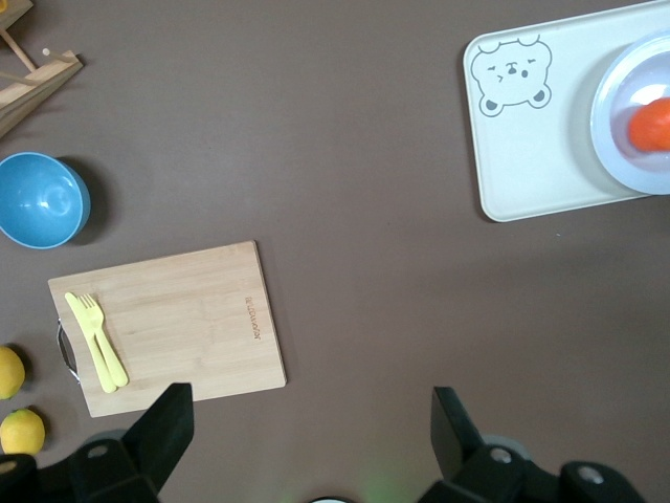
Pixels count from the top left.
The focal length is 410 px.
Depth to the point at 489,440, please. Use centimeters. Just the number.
67.3
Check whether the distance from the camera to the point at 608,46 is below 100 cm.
yes
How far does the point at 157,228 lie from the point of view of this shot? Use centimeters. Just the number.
62.2
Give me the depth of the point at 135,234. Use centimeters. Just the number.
62.3
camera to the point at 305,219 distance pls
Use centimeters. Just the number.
61.8
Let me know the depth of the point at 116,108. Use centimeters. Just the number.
59.2
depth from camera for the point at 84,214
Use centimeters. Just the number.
57.9
